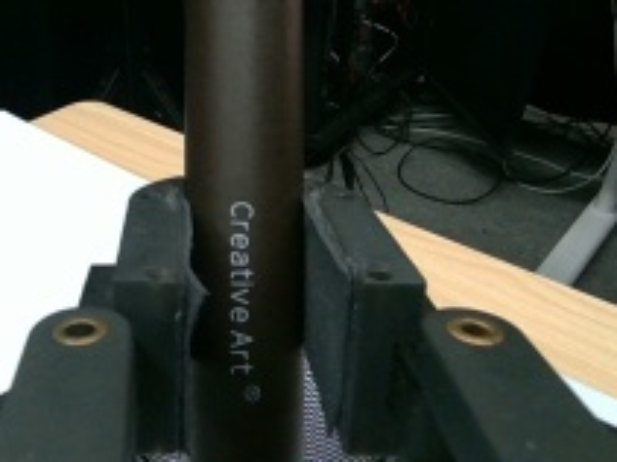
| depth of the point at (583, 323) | 15.2 in |
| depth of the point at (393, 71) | 78.3 in |
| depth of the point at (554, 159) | 74.1 in |
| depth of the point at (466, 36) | 69.2 in |
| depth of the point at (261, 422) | 3.4 in |
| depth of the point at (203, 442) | 3.4 in |
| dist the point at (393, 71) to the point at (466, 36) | 11.1 in |
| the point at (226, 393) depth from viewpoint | 3.4 in |
